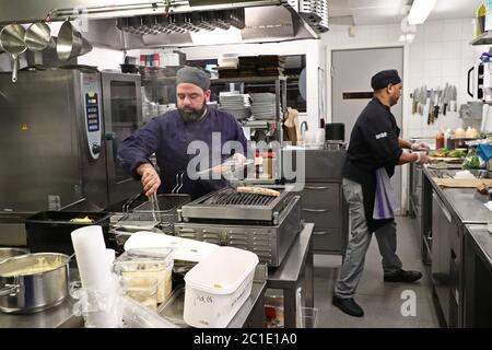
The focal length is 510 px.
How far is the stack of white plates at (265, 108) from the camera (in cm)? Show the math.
Edges: (263, 92), (263, 120)
Physical size across the view ≈ 24.8 cm
Size in the image = 120 - 92 = 28 px
Distance = focal length · physical size / size in the image = 510 · 24.8 / 28 = 451.7 cm
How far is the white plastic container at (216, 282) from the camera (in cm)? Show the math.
Edges: (220, 246), (220, 327)
Physical size across the view ≈ 22.6 cm
Size in the image = 327 - 246 = 81 px
Distance = focal length · physical size / size in the image = 510 · 22.6 / 81 = 142.3 cm
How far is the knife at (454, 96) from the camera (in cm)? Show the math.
Edges: (453, 85), (453, 111)
Physical size across the view ≈ 33.7 cm
Size in the image = 111 - 85 = 26 px
Distance = focal length · physical size / size in the image = 510 · 33.7 / 26 = 661.0 cm
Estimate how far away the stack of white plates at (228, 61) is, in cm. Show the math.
Edges: (217, 60), (238, 60)
Physical size across the view ≈ 18.3 cm
Size in the image = 238 - 217 = 21 px
Distance = focal length · physical size / size in the image = 510 · 18.3 / 21 = 444.4 cm
